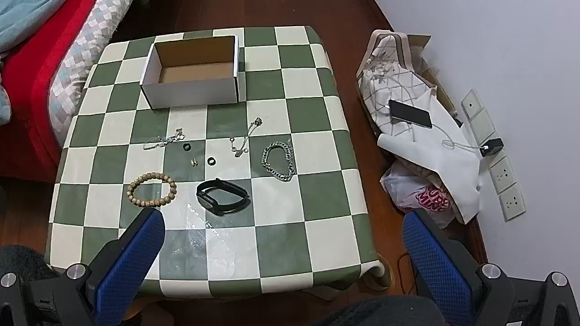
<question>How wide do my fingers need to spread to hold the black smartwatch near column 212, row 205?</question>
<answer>Approx. 74 millimeters.</answer>
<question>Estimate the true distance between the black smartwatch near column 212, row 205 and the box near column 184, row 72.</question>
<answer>Approx. 315 millimeters.</answer>
